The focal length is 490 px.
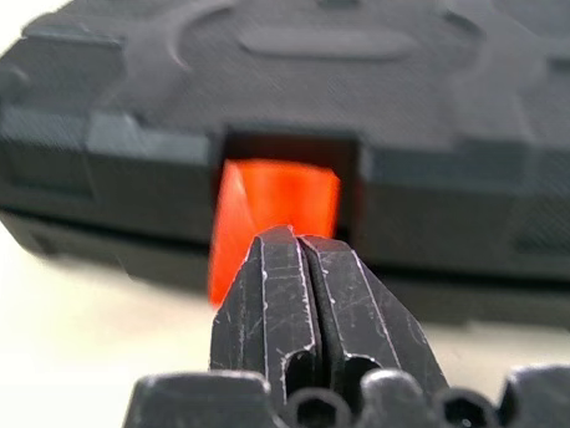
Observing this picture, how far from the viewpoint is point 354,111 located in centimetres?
12.8

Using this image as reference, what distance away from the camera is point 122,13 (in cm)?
19.1

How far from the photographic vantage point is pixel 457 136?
11.7 centimetres

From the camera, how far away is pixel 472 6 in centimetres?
17.8

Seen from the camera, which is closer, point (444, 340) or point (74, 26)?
point (444, 340)

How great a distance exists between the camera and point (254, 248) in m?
0.086

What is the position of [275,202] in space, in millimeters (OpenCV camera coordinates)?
(-2, -3, 118)

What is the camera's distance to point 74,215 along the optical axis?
0.151 meters

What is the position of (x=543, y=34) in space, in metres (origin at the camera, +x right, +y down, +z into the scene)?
(0.082, -0.057, 0.161)

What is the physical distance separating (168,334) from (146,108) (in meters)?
0.071

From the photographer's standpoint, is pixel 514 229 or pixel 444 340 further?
pixel 444 340

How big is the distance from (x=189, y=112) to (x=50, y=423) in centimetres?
9.7

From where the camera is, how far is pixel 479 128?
0.118m

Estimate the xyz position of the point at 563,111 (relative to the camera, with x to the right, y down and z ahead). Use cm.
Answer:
(6.9, -2.5, 12.5)

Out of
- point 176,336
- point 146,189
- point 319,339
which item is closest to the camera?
point 319,339

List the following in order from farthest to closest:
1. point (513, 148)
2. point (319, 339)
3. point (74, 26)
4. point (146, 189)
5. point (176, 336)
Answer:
1. point (74, 26)
2. point (176, 336)
3. point (146, 189)
4. point (513, 148)
5. point (319, 339)

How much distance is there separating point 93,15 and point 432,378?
18.6cm

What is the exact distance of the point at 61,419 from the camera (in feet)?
0.445

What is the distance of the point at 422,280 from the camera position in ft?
0.433

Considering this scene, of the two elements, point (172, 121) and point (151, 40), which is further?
point (151, 40)

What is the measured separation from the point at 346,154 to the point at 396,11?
0.301 ft

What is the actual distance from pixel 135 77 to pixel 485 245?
0.109 meters

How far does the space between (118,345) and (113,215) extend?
0.042m
